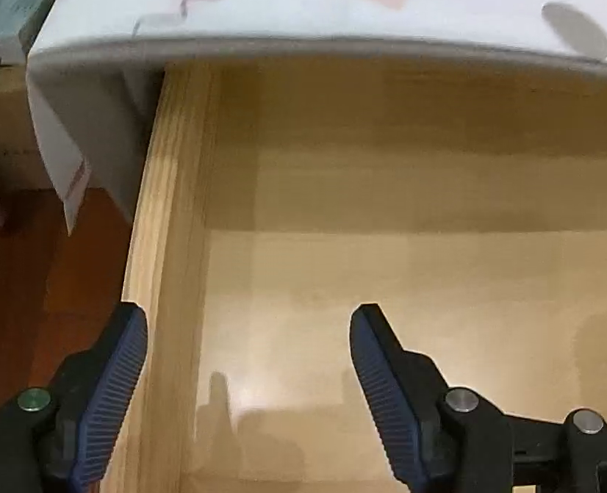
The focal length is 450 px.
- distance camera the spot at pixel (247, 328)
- roughly 9.1 inches
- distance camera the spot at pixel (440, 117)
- roughly 11.1 inches
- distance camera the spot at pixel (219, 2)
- roughly 5.2 inches
